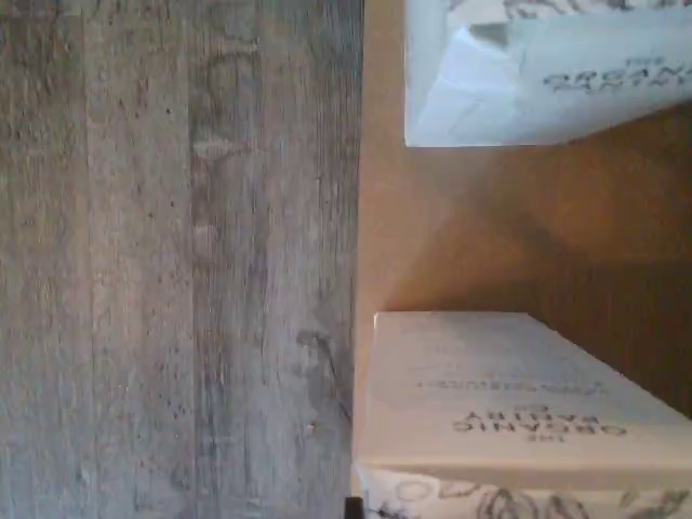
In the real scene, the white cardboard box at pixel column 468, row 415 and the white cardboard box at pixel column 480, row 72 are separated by 64 millimetres, point to point.
